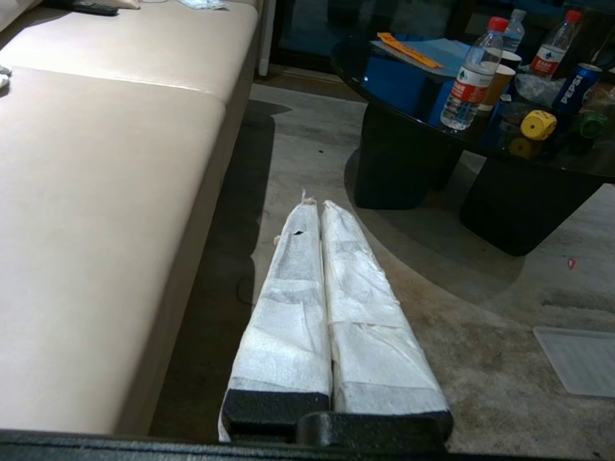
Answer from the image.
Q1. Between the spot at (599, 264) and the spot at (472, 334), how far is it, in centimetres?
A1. Approx. 67.2 cm.

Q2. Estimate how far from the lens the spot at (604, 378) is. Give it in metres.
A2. Approx. 1.031 m.

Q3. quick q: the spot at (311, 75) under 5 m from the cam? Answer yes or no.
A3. Yes.

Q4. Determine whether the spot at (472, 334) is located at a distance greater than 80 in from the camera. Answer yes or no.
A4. No.

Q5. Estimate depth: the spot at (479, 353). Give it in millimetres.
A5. Approx. 1013 mm.

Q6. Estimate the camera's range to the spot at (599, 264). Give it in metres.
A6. Approx. 1.419 m.

